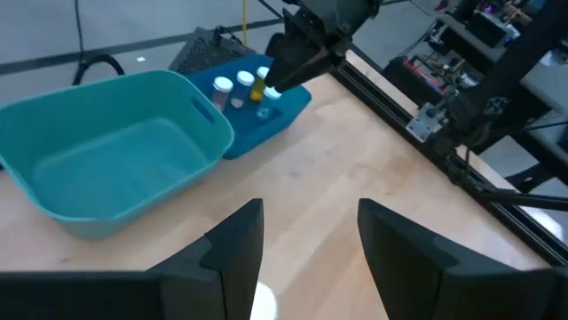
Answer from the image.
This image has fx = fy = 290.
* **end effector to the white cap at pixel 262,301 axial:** 15.5 cm.
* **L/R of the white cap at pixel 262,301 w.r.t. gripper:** Left.
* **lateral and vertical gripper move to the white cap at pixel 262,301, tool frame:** Left by 3.8 cm, down by 20.4 cm.
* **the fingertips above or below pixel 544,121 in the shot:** Below.
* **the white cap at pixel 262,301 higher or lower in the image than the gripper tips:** Lower.
